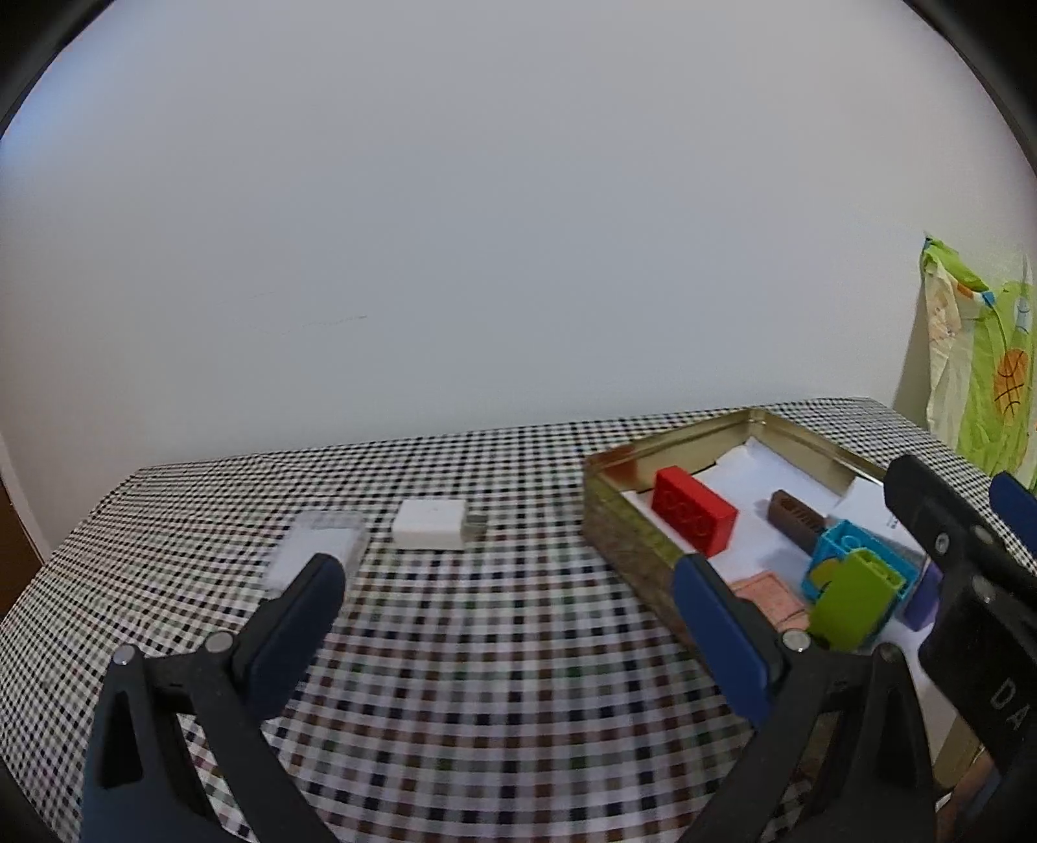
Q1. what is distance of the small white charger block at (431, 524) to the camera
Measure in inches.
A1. 10.8 in

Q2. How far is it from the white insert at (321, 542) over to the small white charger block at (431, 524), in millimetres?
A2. 84 mm

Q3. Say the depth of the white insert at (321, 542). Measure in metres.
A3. 0.264 m

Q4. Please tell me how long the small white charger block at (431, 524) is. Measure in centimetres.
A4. 7.1 cm

